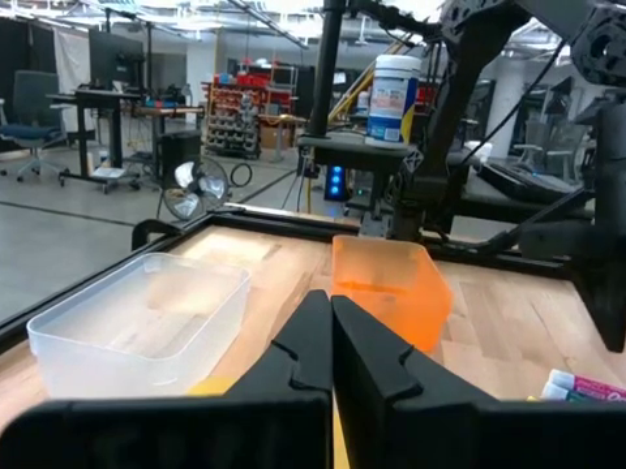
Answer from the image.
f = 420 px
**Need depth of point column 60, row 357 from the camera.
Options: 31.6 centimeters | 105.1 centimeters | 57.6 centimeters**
31.6 centimeters

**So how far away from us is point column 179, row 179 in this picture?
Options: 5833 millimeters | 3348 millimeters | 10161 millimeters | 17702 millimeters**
3348 millimeters

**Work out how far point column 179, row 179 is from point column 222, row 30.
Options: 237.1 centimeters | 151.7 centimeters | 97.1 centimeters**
237.1 centimeters

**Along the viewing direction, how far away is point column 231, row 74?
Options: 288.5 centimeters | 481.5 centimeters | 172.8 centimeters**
481.5 centimeters

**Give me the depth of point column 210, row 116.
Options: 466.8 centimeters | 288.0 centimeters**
466.8 centimeters

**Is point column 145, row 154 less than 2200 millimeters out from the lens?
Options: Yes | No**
No

